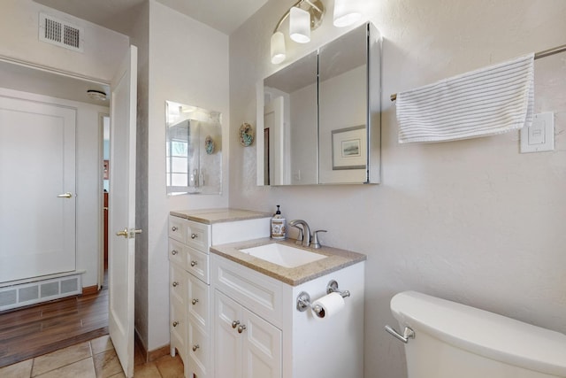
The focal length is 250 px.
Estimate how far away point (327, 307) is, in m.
0.86
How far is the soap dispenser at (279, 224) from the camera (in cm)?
155.5
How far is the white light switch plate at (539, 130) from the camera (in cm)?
76.1
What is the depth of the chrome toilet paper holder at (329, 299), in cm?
89.6
